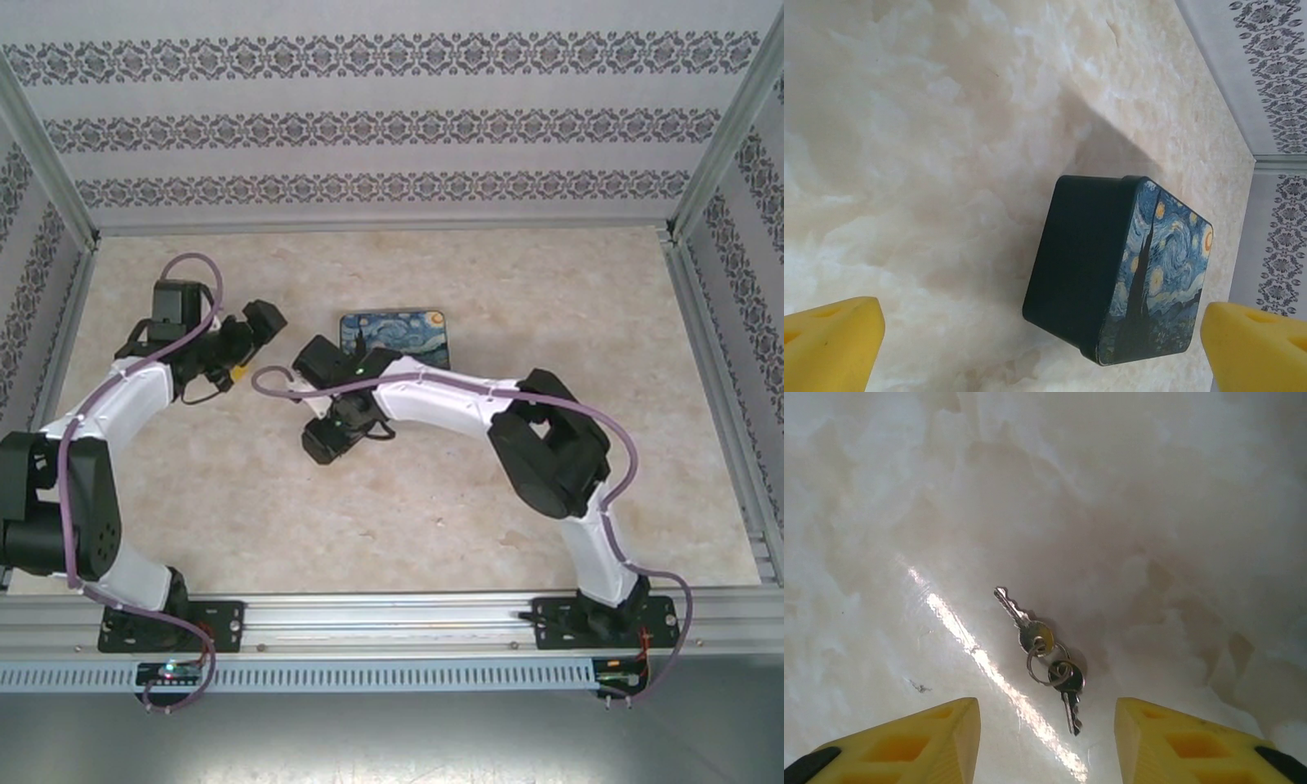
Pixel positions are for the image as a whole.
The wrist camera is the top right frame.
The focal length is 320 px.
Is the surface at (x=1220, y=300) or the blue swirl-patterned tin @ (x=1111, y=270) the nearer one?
The blue swirl-patterned tin @ (x=1111, y=270) is nearer.
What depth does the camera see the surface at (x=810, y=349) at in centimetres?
About 6.6 centimetres.
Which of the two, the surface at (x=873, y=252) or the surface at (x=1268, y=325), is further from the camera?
The surface at (x=873, y=252) is more distant.
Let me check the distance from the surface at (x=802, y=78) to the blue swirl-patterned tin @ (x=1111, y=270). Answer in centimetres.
Roughly 19.4 centimetres in a straight line.
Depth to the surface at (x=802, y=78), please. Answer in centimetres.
Maybe 14.3 centimetres.
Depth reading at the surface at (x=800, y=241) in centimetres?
It's 14.9 centimetres away.
